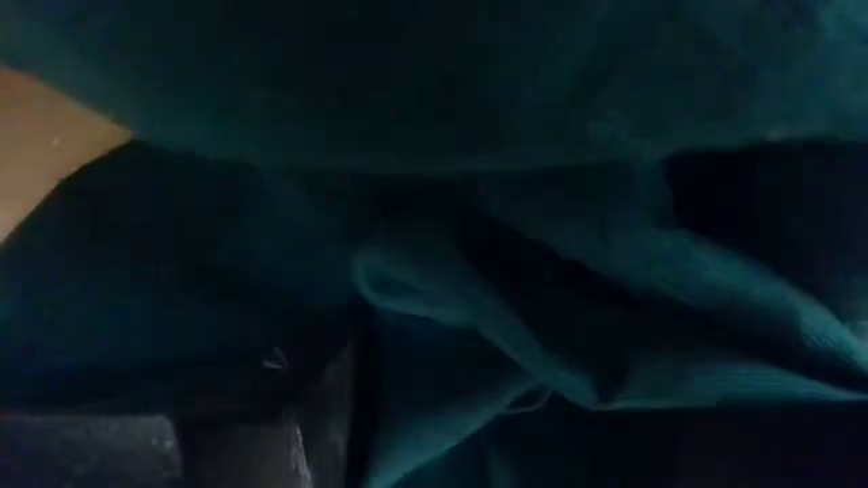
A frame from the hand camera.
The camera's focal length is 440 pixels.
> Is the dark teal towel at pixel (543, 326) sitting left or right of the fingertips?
right
